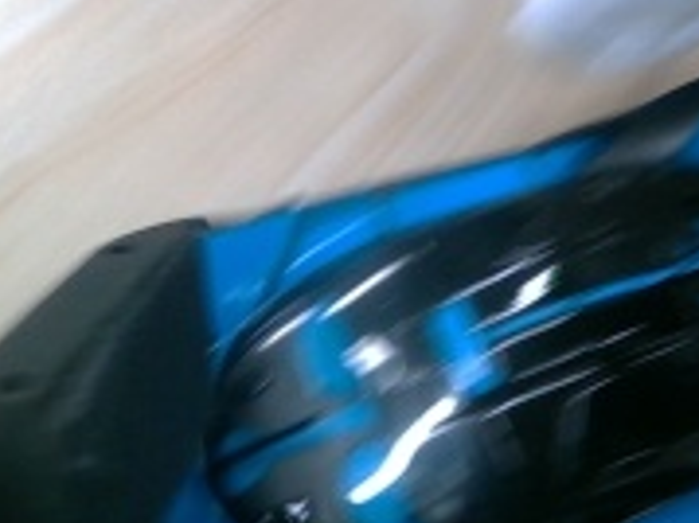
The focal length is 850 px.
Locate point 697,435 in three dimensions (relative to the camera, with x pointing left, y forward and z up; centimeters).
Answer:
(-4.0, 9.4, -2.0)

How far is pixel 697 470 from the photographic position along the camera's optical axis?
3.72 inches

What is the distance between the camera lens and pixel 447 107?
6.11 inches

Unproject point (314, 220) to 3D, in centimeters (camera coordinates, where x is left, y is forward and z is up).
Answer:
(0.4, 11.4, 0.6)

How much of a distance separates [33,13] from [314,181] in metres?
0.067

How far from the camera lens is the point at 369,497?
95mm

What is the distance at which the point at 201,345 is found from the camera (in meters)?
0.089

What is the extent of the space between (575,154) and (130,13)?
9.6cm

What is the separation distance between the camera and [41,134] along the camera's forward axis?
15.3cm

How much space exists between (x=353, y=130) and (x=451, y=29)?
0.032 meters

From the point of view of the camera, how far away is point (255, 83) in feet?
0.519

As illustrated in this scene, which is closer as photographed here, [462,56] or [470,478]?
[470,478]

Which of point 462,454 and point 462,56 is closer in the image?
point 462,454

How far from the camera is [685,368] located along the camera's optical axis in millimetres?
95

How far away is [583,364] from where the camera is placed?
3.73 inches

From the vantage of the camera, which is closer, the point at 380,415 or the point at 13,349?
the point at 13,349

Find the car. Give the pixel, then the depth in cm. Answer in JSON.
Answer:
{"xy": [533, 372], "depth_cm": 9.5}
